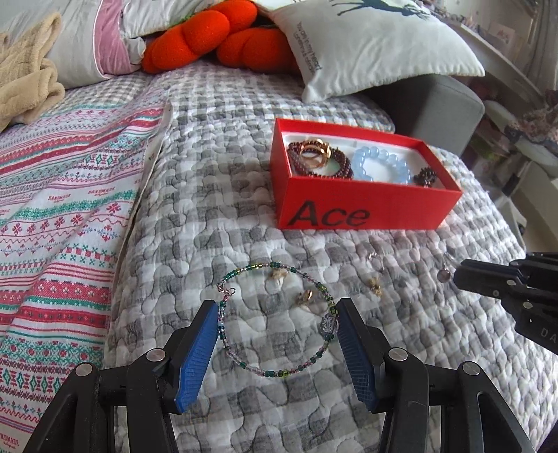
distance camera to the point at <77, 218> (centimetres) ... 23.7
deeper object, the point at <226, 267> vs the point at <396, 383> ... point at <226, 267>
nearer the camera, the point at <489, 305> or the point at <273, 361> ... point at <273, 361>
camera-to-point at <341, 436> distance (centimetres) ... 11.6
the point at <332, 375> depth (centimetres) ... 14.3
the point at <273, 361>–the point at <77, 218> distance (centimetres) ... 27.3
